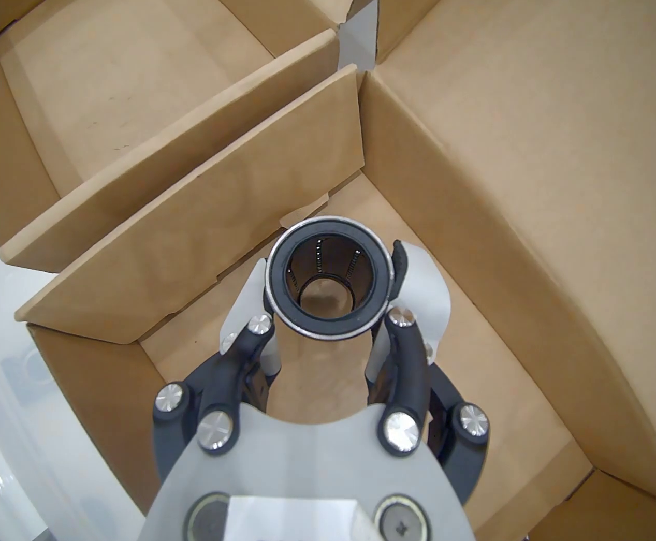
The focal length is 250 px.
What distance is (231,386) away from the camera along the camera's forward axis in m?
0.070

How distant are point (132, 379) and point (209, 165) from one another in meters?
0.135

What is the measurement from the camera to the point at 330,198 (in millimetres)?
179

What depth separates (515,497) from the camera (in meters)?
0.168

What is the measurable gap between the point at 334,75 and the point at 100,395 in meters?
0.200

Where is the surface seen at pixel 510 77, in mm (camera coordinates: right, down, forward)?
(78, -82, 98)

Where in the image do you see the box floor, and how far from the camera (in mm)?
[487,360], 174 mm

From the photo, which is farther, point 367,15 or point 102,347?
point 102,347

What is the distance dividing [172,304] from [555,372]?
9.63 inches

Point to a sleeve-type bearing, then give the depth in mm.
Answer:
(329, 324), 97 mm

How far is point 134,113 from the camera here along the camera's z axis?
177 millimetres

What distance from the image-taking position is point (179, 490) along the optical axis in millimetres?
50

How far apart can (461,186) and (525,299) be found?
2.80 inches

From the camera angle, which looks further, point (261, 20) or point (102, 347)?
point (261, 20)

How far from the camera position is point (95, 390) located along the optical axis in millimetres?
117

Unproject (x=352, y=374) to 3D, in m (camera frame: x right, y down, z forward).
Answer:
(0.016, 0.070, 0.171)

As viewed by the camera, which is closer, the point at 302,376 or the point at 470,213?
the point at 470,213

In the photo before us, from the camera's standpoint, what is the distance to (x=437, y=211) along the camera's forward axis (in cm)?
14.6

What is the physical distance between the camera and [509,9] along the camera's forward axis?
0.091 m
